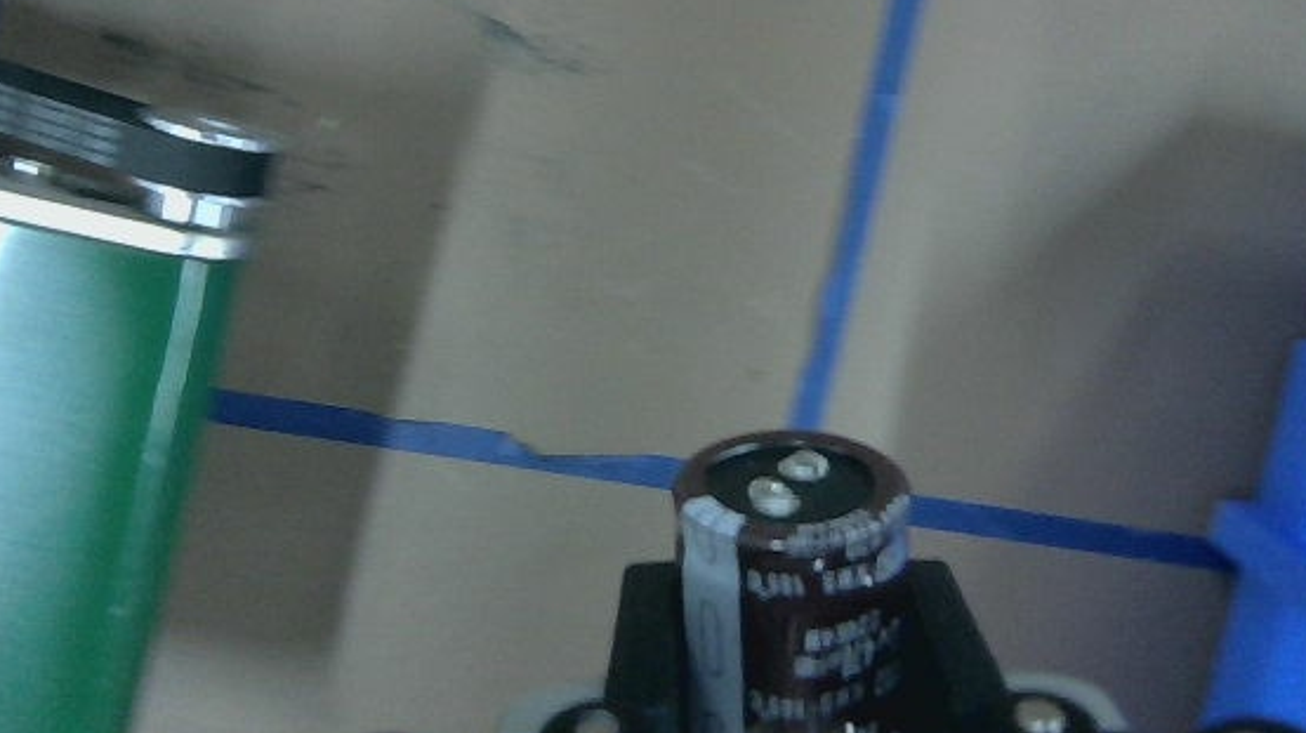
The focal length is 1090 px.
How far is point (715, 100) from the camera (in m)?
0.29
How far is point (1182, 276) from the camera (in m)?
0.31
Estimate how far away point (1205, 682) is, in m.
0.34
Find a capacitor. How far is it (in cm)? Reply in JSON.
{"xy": [788, 514], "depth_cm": 13.0}
